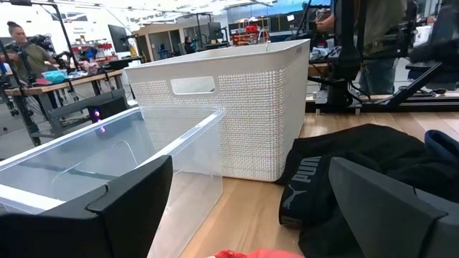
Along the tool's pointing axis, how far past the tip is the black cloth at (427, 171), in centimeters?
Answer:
12.1 cm.
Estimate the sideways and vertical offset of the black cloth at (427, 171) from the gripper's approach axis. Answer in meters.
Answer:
0.200 m right, 0.070 m down.
